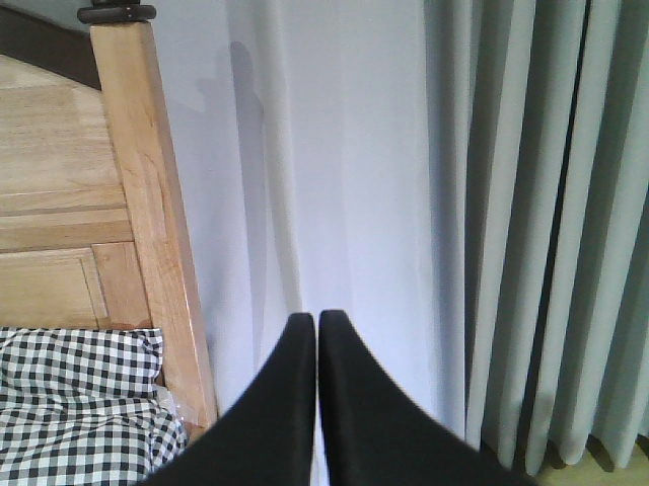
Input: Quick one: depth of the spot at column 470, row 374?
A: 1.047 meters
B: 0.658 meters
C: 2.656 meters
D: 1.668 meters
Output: A: 1.047 meters
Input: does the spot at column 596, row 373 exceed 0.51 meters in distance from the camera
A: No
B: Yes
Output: B: Yes
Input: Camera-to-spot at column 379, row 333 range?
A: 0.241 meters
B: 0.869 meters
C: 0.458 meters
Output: B: 0.869 meters
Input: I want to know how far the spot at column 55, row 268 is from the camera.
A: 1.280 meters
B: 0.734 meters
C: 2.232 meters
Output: B: 0.734 meters
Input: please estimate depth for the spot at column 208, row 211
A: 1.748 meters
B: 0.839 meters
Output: B: 0.839 meters
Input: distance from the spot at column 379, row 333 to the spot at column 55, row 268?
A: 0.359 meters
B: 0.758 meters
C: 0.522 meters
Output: C: 0.522 meters
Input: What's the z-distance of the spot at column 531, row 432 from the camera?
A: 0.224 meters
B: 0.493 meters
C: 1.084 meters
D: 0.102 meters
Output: C: 1.084 meters
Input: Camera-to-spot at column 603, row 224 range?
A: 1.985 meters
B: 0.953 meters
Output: B: 0.953 meters
